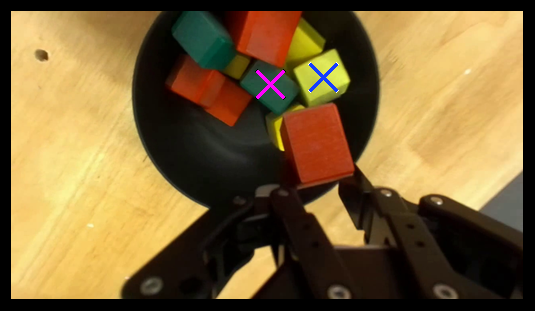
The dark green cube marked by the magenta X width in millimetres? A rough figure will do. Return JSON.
{"estimate_mm": 28}
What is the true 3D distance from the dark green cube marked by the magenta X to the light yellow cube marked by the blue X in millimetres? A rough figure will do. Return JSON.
{"estimate_mm": 40}
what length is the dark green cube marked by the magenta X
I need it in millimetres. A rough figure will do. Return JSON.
{"estimate_mm": 40}
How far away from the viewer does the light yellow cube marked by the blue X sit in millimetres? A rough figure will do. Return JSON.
{"estimate_mm": 218}
